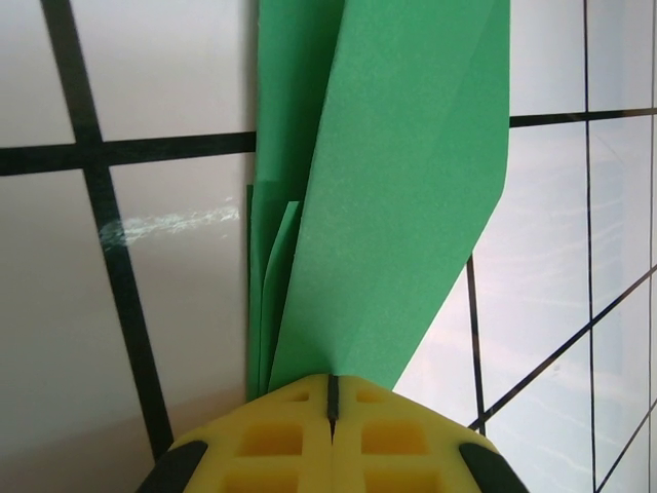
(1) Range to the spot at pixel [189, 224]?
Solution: 7.4 centimetres
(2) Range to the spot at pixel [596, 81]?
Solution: 18.7 centimetres
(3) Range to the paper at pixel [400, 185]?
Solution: 9.0 centimetres
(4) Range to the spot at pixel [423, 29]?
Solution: 8.5 centimetres
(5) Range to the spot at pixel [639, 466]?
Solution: 27.1 centimetres
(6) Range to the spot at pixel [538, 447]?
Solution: 17.2 centimetres
